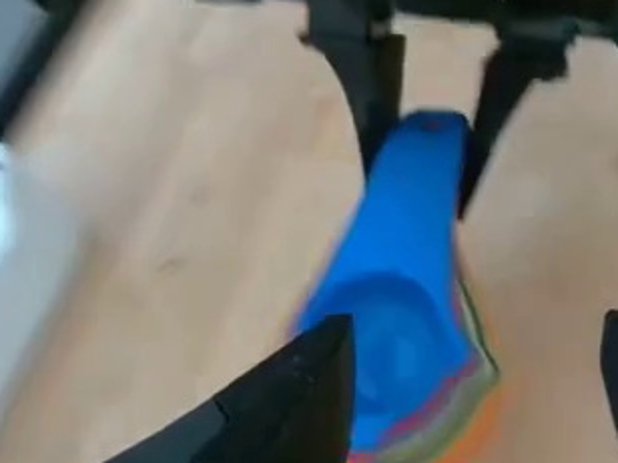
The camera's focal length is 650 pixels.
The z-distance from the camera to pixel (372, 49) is 23.2cm.
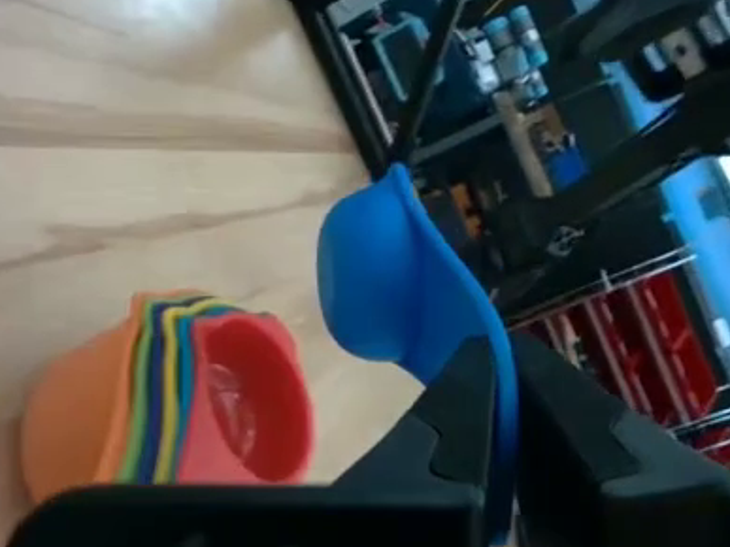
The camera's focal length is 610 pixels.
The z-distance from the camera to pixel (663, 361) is 367.3cm.
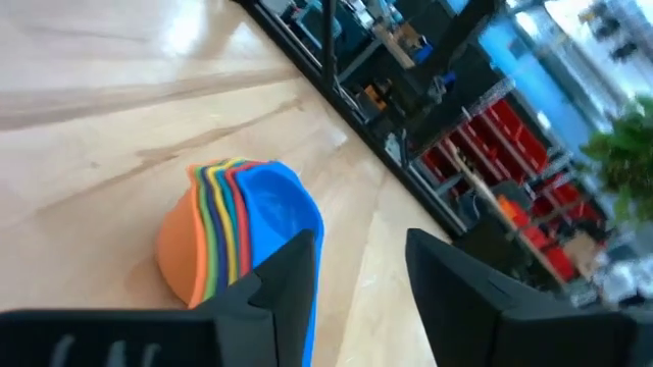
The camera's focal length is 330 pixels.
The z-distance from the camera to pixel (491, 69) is 345.7cm.
